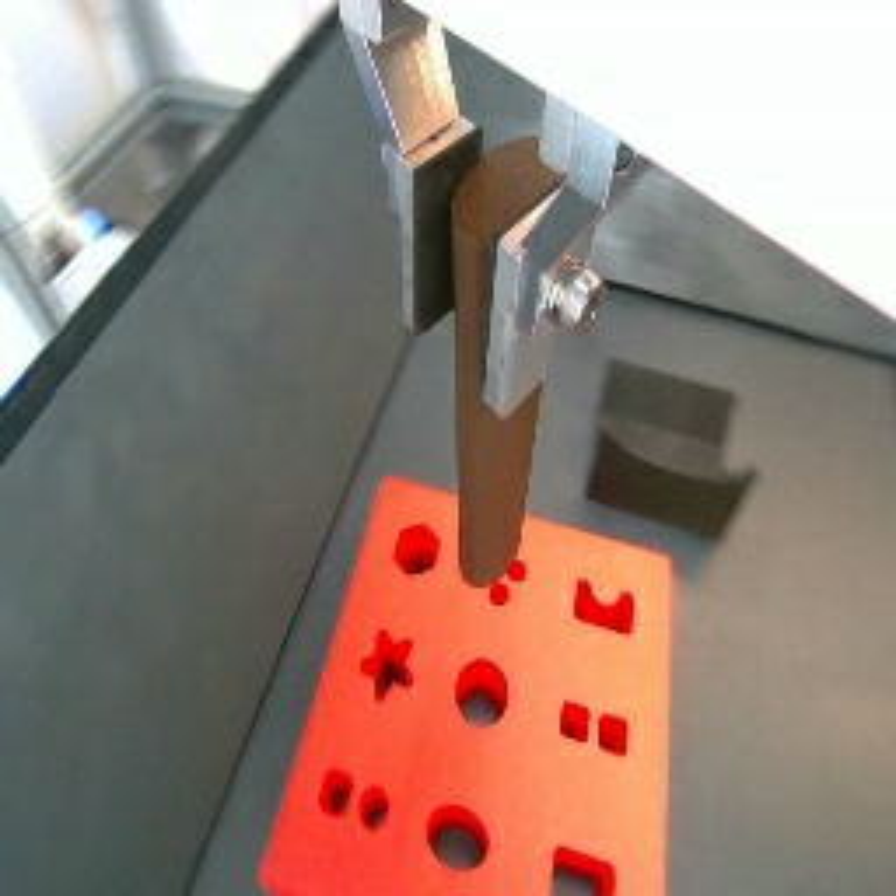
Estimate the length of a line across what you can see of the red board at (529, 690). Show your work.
True size ~ 23.3 cm
Edges: (319, 687), (666, 693)
Apparent size = sqrt((666 - 319)**2 + (693 - 687)**2) = 347 px
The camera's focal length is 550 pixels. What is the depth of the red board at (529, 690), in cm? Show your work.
Depth = focal length * true size / apparent size = 550 * 23.3 / 347 = 36.9 cm
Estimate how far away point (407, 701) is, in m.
0.366
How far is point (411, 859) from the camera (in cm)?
32.3
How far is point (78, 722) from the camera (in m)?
0.330
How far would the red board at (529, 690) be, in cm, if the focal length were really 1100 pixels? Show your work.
Depth = focal length * true size / apparent size = 1100 * 23.3 / 347 = 73.9 cm
